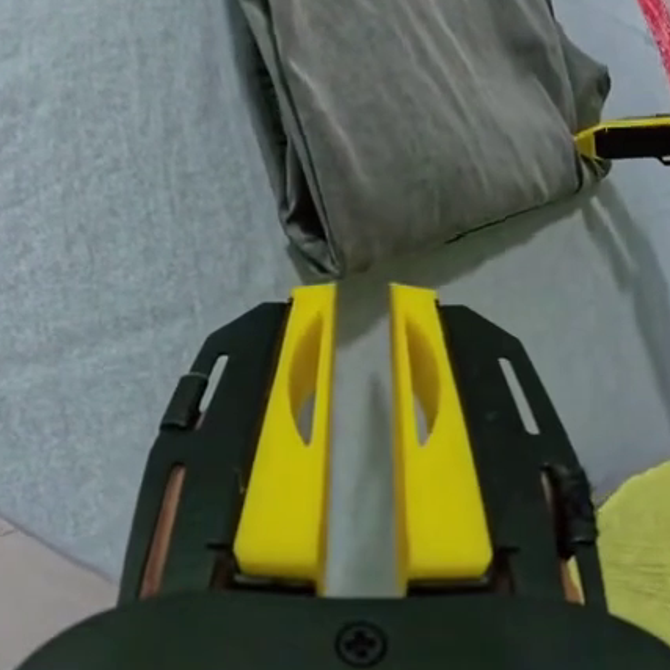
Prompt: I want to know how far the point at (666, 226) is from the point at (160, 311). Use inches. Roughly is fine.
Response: Roughly 22 in.

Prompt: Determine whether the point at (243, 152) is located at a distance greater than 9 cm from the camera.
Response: Yes.

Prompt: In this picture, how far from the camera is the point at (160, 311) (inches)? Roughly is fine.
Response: Roughly 7 in.

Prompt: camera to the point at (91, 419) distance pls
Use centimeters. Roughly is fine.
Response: Roughly 16 cm.

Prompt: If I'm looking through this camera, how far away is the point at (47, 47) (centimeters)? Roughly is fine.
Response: Roughly 15 cm.

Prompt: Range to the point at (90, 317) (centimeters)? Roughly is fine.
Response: Roughly 17 cm.

